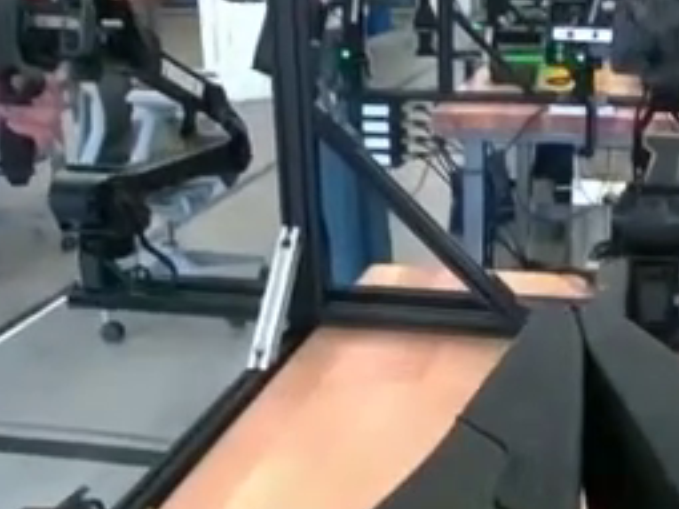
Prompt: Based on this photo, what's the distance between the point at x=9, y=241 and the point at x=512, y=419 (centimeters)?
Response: 444.0 centimeters or so.

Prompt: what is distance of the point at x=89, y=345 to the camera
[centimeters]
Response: The camera is 317.2 centimeters from the point at x=89, y=345.

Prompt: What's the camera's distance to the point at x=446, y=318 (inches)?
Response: Its depth is about 36.2 inches.

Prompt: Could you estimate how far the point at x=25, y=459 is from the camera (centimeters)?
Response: Estimated at 245.9 centimeters.

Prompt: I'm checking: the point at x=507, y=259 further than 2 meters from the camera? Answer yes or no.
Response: Yes.

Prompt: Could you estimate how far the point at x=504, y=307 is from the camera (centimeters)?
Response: Estimated at 88.6 centimeters.

